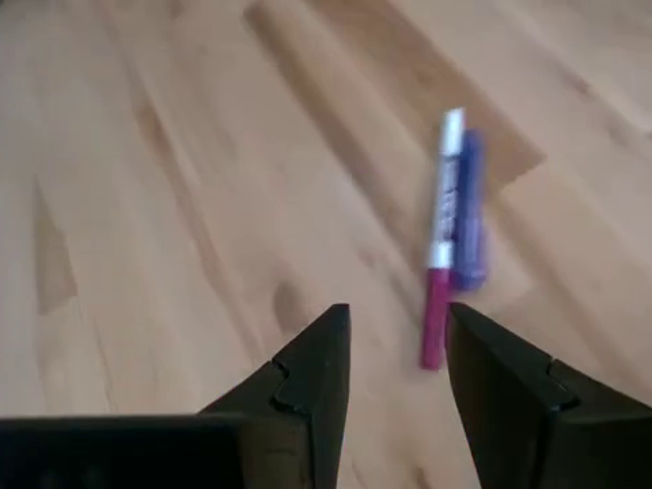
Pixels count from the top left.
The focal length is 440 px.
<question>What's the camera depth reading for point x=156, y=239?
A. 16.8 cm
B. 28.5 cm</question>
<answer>B.</answer>
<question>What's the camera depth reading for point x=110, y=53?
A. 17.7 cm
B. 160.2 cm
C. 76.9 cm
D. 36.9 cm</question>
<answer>D.</answer>
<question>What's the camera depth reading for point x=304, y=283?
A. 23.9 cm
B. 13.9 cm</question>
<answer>A.</answer>
